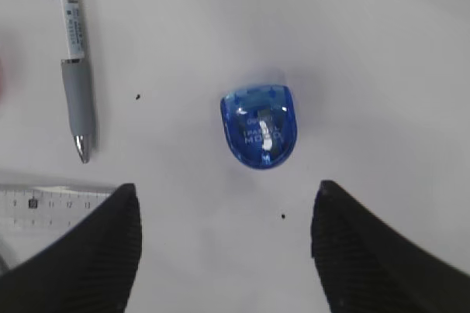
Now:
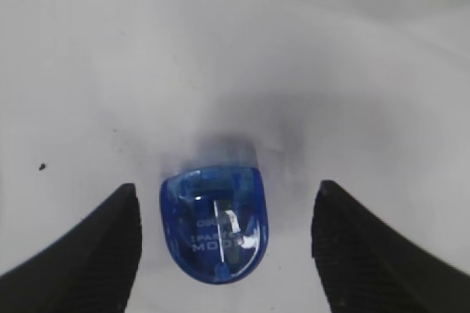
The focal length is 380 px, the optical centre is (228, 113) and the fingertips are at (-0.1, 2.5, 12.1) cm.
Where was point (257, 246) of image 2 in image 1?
[289, 143]
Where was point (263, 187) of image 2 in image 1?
[292, 101]
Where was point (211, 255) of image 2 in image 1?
[257, 146]
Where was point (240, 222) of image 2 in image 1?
[277, 125]
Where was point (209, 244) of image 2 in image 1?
[255, 137]
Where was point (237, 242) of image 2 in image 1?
[275, 136]
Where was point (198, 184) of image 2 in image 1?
[245, 101]
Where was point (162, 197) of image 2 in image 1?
[221, 109]
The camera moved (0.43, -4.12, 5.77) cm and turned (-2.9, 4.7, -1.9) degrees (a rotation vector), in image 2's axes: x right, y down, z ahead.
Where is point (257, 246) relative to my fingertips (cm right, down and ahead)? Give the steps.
In image 1: (289, 143)
Lens distortion: small
Corrected for the turn = (289, 143) rotated by (2.9, -4.7, 1.9) degrees = (257, 125)
Parallax in y = 125 − 246 = -121 px
Pixels from centre = 125 − 113 = 12 px
Depth = (focal length × move down − pixels from centre × move ahead) / parallax = (380 × (-4.12) − 12 × 5.77) / (-121) = (-1565.6 − 69.24) / (-121) = -1634.84 / (-121) = 13.5 cm
Right of the camera = (x − centre x) × depth / focal length = (257 − 228) × 13.5 / 380 = 1.0 cm
Down from the camera = (y − centre y) × depth / focal length = (246 − 113) × 13.5 / 380 = 4.7 cm
From the fingertips = (right, down, depth) − fingertips = (1.0, 4.7, 13.5) − (-0.1, 2.5, 12.1) = (1.1, 2.2, 1.4) cm
Would closing now pinch that exact spot? no
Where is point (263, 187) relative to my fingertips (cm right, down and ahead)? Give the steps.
In image 1: (292, 101)
Lens distortion: small
Corrected for the turn = (292, 101) rotated by (2.9, -4.7, 1.9) degrees = (261, 84)
Parallax in y = 84 − 187 = -103 px
Pixels from centre = 84 − 113 = -29 px
Depth = (focal length × move down − pixels from centre × move ahead) / parallax = (380 × (-4.12) − (-29) × 5.77) / (-103) = (-1565.6 − (-167.33)) / (-103) = -1398.27 / (-103) = 13.6 cm
Right of the camera = (x − centre x) × depth / focal length = (263 − 228) × 13.6 / 380 = 1.3 cm
Down from the camera = (y − centre y) × depth / focal length = (187 − 113) × 13.6 / 380 = 2.6 cm
From the fingertips = (right, down, depth) − fingertips = (1.3, 2.6, 13.6) − (-0.1, 2.5, 12.1) = (1.4, 0.1, 1.5) cm
Would closing now pinch that exact spot? maybe
